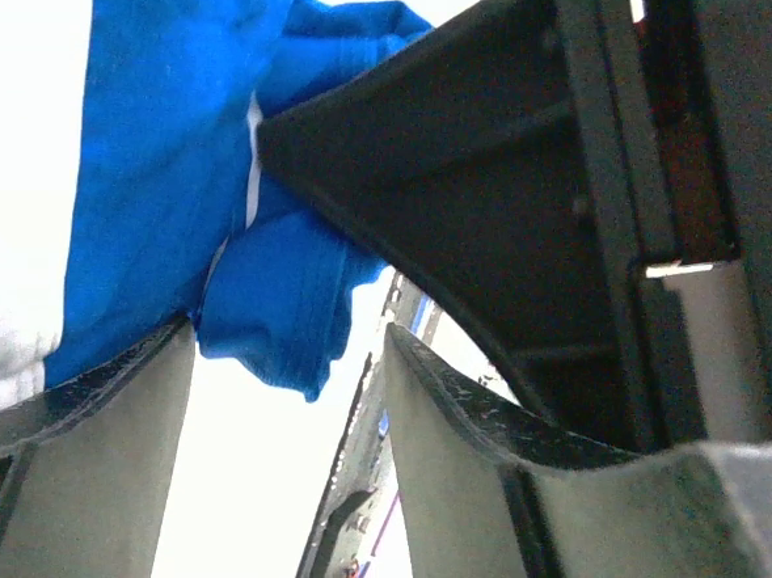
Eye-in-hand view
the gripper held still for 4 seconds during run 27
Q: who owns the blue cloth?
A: can't tell from the photo
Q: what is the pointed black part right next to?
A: the blue fabric
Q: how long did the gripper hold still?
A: 4 seconds
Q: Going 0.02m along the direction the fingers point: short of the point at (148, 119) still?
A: nope
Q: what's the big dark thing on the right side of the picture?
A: it looks like a black mechanical part, probably a piece of the gripper.
